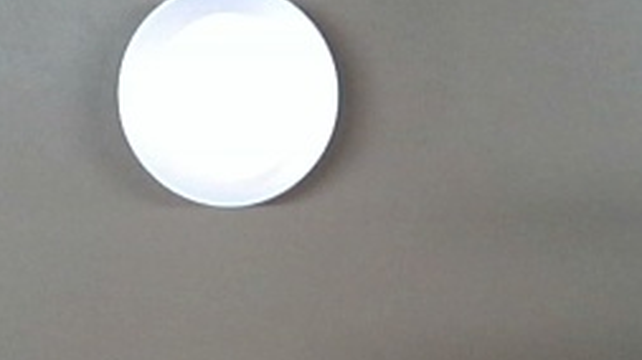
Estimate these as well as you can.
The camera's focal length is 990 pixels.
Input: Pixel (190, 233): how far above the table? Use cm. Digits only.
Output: 0.0
